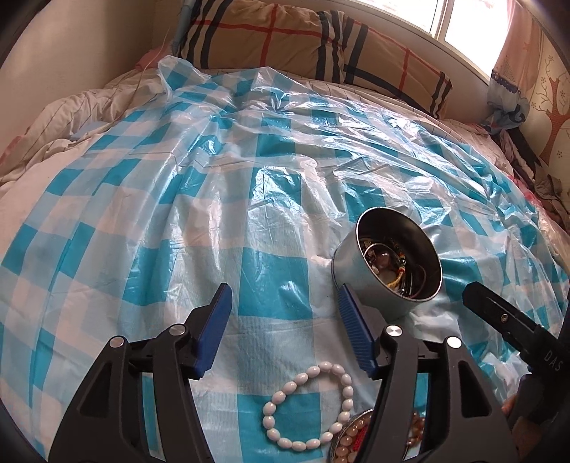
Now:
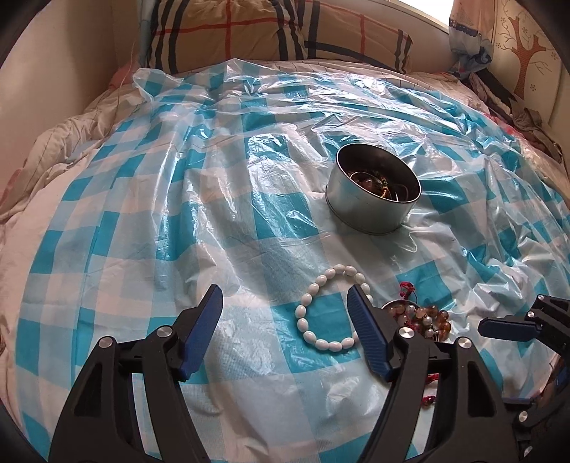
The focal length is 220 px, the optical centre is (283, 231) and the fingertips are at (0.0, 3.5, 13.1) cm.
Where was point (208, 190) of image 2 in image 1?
[195, 230]
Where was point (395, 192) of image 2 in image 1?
[411, 272]
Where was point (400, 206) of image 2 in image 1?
[413, 303]
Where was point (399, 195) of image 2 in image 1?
[414, 278]
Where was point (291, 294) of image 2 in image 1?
[263, 387]
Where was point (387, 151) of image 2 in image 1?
[412, 220]
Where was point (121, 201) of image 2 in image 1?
[100, 214]
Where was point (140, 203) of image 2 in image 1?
[118, 224]
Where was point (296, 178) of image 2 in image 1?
[302, 235]
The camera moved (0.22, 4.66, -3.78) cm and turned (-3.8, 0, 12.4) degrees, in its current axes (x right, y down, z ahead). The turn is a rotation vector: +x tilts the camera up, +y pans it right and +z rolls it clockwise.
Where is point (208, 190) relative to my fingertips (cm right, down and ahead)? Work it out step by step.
Same point in image 1: (195, 230)
Lens distortion: too large to triangulate
Depth ≈ 21.8 cm
Right of the camera ≈ -7.8 cm
Down from the camera ≈ -4.3 cm
From the fingertips = (right, down, depth) - fingertips = (-7.8, -4.3, 21.8) - (0.0, 3.5, 13.1) = (-7.8, -7.8, 8.7) cm
Would the fingertips close on that exact spot? no
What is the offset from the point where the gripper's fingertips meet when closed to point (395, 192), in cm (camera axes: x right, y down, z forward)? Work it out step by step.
Same point in image 1: (411, 272)
Lens distortion: too large to triangulate
Depth ≈ 23.2 cm
Right of the camera ≈ 13.2 cm
Down from the camera ≈ -4.6 cm
From the fingertips = (right, down, depth) - fingertips = (13.2, -4.6, 23.2) - (0.0, 3.5, 13.1) = (13.2, -8.1, 10.1) cm
Would the fingertips close on that exact spot? no
